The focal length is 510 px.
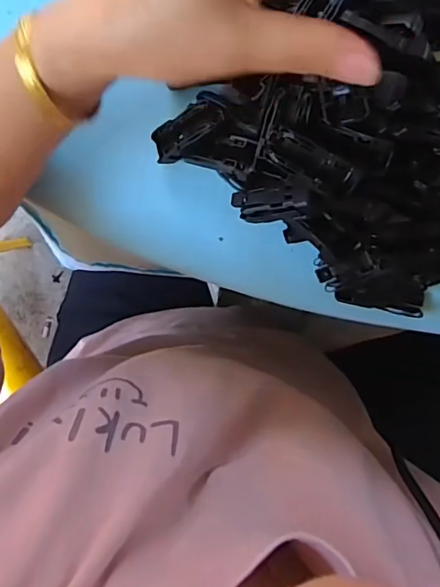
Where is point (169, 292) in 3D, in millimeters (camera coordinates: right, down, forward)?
(-69, -12, 653)

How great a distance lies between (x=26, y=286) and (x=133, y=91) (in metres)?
0.96

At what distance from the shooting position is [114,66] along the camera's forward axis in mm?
173

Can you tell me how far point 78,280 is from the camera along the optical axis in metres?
0.60

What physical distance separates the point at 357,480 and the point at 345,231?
0.404ft

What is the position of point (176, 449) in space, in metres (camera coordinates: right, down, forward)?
(-0.022, 0.064, 0.251)

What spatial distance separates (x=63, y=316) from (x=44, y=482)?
1.338 feet

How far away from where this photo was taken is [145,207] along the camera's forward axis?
31.0 cm

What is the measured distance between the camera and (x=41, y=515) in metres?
0.20

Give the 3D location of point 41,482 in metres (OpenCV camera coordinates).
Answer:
(-0.070, 0.067, 0.211)

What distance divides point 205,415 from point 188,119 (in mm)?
158

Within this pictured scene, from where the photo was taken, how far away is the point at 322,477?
28.3 centimetres

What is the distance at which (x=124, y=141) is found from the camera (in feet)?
0.98

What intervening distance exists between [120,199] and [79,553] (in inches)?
7.24

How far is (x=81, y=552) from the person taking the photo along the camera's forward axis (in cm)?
20.1

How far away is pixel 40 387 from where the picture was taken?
0.27 m

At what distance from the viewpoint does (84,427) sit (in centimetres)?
24.0
